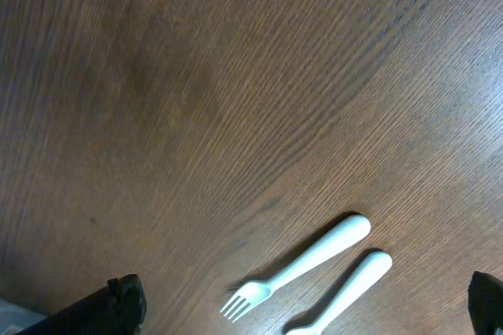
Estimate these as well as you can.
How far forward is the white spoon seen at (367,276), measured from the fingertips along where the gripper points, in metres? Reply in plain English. The approach-axis offset between the TCP and the white spoon seen at (367,276) is 0.136 metres.
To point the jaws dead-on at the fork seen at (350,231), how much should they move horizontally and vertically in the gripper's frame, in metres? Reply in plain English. The in-plane displacement from the gripper axis to the fork seen at (350,231) amounts to 0.040 metres right and 0.070 metres down.
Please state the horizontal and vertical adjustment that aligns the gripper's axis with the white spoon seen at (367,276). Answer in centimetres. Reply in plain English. To line the gripper up with the white spoon seen at (367,276) in its own frame, it should move 5.7 centimetres right and 11.6 centimetres down.
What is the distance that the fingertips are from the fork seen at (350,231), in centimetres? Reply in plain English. Measured from the fingertips, the fork seen at (350,231) is 15.7 centimetres away.
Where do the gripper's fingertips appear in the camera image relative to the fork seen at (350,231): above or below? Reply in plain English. The gripper's fingertips appear below the fork seen at (350,231) in the camera image.
